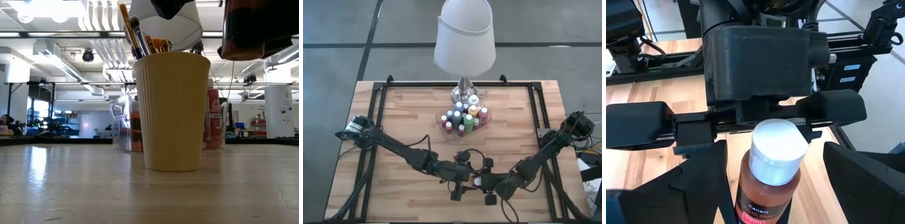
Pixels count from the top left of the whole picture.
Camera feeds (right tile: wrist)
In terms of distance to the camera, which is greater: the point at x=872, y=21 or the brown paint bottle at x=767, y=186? That's the point at x=872, y=21.
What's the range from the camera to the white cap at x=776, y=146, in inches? Roughly 4 inches.
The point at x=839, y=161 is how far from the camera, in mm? Roughly 90 millimeters.
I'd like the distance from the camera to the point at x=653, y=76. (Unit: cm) Close to 44 centimeters.
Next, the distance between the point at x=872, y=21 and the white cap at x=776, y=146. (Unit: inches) Best guess: 22 inches.
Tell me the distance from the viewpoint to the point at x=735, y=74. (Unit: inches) Close to 4 inches.
